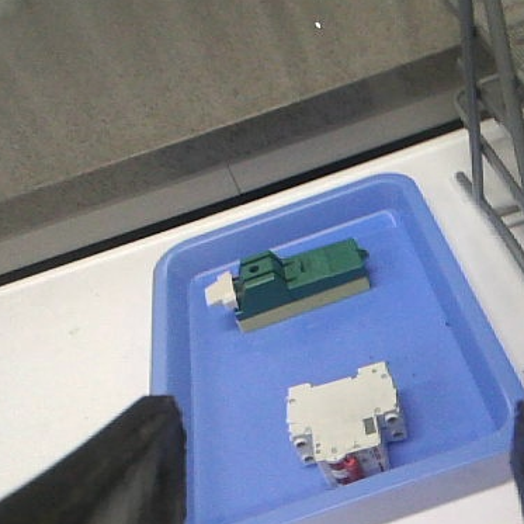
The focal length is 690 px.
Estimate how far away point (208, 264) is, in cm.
67.3
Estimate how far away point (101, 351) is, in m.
0.640
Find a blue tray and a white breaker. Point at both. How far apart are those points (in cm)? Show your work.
Blue tray: pixel (420, 321), depth ≈ 55.7 cm
White breaker: pixel (342, 422), depth ≈ 45.7 cm
Offset in the image plane ≈ 8.7 cm
Depth offset = 55.7 - 45.7 = 10.0 cm
Straight-line distance = sqrt(offset in the image plane^2 + depth offset^2) = sqrt(8.7^2 + 10.0^2) = 13.3 cm
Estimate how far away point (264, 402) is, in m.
0.537
